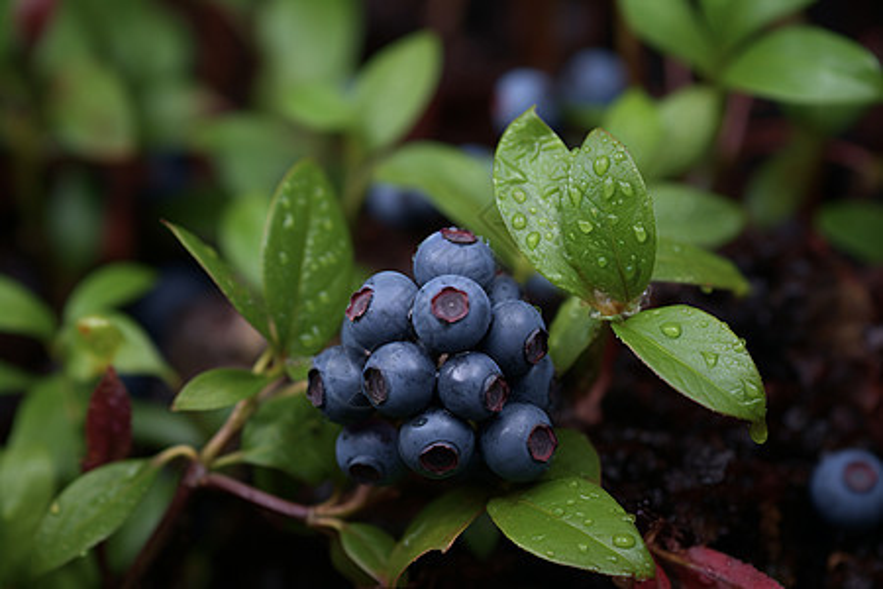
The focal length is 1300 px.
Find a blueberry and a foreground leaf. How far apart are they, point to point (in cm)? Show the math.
Blueberry: pixel (454, 258), depth ≈ 18.6 cm
Foreground leaf: pixel (573, 527), depth ≈ 17.7 cm
Difference in the image plane ≈ 4.0 cm
Depth difference = 18.6 - 17.7 = 0.9 cm
Total distance = √(difference in the image plane² + depth difference²) = √(4.0² + 0.9²) = 4.1 cm
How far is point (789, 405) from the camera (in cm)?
23.9
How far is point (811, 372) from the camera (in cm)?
24.4
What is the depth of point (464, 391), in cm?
17.8
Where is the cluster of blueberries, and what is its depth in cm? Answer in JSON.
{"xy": [440, 372], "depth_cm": 18.3}
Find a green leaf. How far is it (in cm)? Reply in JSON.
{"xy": [307, 262], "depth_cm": 20.7}
